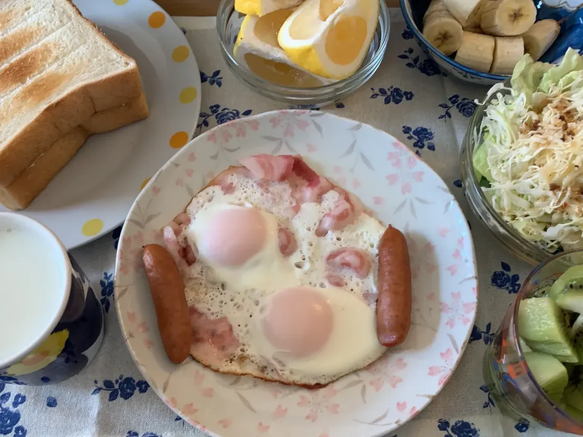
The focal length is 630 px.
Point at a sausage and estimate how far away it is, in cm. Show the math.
Pixel: (168, 301)
Opposite edges: (155, 244), (181, 362)
Size in pixels = √((181 − 155)² + (362 − 244)²) = 121 px
Physical size ≈ 7.3 cm
Depth = focal length × physical size / size in pixels = 630 × 7.3 / 121 = 38.0 cm
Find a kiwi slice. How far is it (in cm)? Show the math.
Pixel: (542, 321)
Opposite edges: (520, 303), (568, 345)
Size in pixels = √((568 − 520)² + (345 − 303)²) = 64 px
Physical size ≈ 3.6 cm
Depth = focal length × physical size / size in pixels = 630 × 3.6 / 64 = 35.4 cm
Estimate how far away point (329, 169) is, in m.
0.448
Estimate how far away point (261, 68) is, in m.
0.468
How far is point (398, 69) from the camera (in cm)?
50.4
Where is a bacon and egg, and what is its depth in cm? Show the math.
Pixel: (279, 273)
Opposite edges: (233, 167), (326, 382)
Size in pixels = √((326 − 233)² + (382 − 167)²) = 234 px
Physical size ≈ 15.1 cm
Depth = focal length × physical size / size in pixels = 630 × 15.1 / 234 = 40.7 cm
